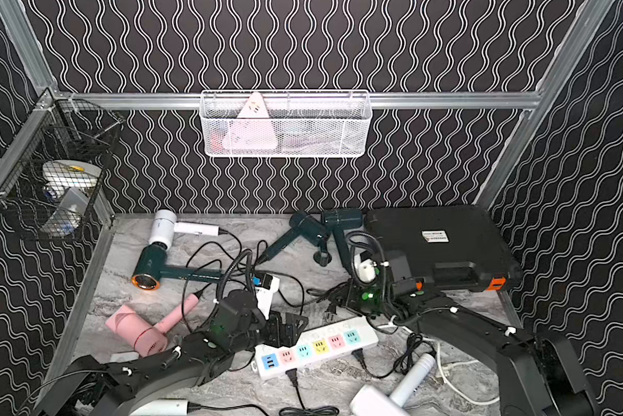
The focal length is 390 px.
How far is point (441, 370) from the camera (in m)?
0.874
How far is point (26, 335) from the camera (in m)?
0.867
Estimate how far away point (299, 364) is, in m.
0.905
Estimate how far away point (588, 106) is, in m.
0.824
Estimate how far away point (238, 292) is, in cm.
70.6
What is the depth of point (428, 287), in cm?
100.9
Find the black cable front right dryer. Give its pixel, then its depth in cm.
(405, 360), 92.3 cm
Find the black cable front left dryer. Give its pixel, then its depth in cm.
(306, 412), 83.6 cm
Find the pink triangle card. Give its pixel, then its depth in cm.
(252, 127), 93.3 cm
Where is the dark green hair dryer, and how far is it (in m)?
(304, 225), 1.138 m
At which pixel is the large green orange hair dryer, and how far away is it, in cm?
(151, 266), 105.3 cm
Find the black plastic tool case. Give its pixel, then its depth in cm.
(461, 241), 107.5 cm
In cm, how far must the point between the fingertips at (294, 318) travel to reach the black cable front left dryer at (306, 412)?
20.1
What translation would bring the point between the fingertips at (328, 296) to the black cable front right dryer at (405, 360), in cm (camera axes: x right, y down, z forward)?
18.4, 15.5, 0.5
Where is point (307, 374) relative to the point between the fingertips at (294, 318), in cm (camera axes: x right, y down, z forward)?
3.4, 14.0, 5.5
